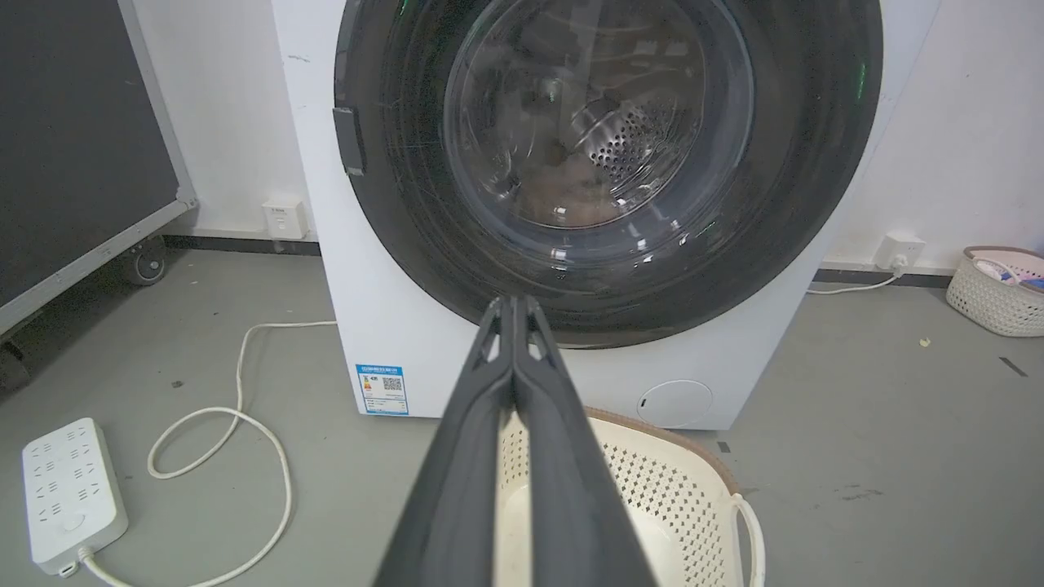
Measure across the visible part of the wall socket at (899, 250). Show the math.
Physical size: about 10.7 cm
Opposite edges: (890, 270), (908, 234)
Apparent size = sqrt((908 - 890)^2 + (270 - 234)^2) = 40 px
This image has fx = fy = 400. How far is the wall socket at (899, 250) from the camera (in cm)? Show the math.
Depth = focal length * physical size / apparent size = 400 * 10.7 / 40 = 107.0 cm
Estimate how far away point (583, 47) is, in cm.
38.9
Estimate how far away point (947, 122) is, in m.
0.896
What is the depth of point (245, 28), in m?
0.833
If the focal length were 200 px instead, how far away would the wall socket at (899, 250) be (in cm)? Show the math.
Depth = focal length * physical size / apparent size = 200 * 10.7 / 40 = 53.5 cm
